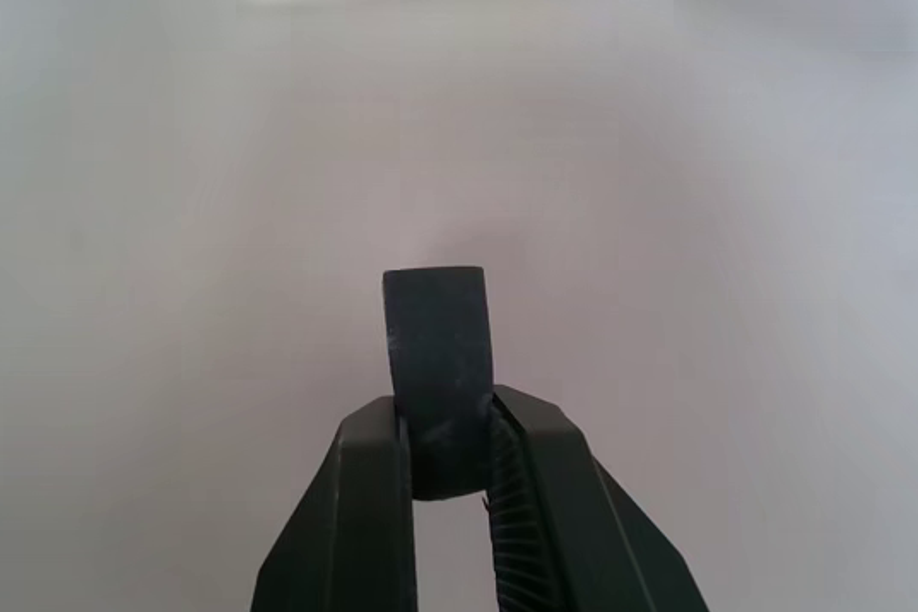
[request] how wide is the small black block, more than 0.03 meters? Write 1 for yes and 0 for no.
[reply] 0
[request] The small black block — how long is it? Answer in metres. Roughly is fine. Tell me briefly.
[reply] Somewhere around 0.03 meters.
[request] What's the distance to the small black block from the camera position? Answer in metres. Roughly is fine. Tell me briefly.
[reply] It's about 0.09 meters away.
